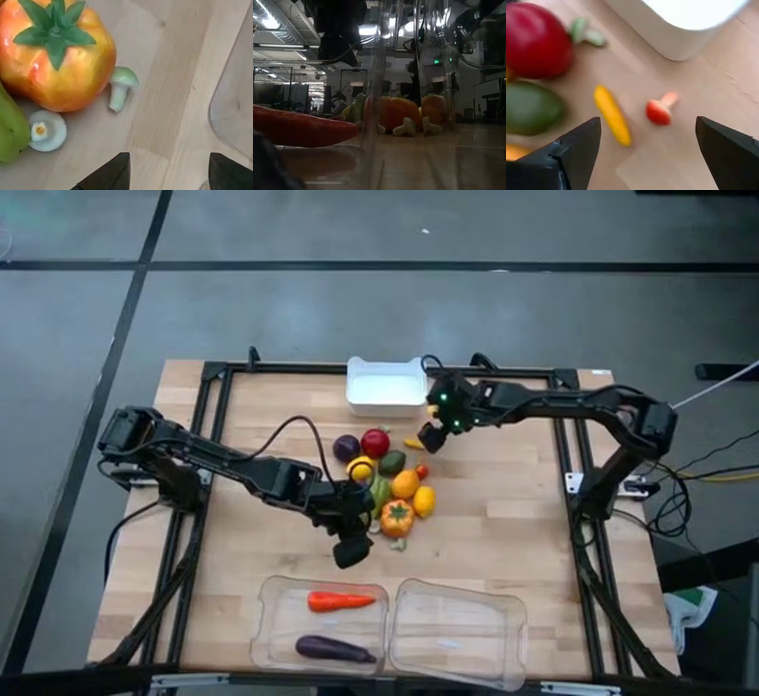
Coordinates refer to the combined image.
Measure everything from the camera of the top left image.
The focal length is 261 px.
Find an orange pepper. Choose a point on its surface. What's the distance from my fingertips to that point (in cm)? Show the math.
Where the fingertips would meet: pixel (172, 163), depth: about 11.0 cm
Orange pepper: pixel (54, 47), depth: about 15.4 cm
Forward = object depth - fingertip depth = 15.4 - 11.0 = 4.4 cm
Right of the fingertips: about -6.6 cm
Down from the fingertips: about -6.1 cm
Total distance = sqrt(forward^2 + right^2 + down^2) = sqrt(4.4^2 + (-6.6)^2 + (-6.1)^2) = 10.0 cm
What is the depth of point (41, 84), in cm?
15.6
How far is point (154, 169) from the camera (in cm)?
23.8
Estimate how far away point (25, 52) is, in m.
0.150
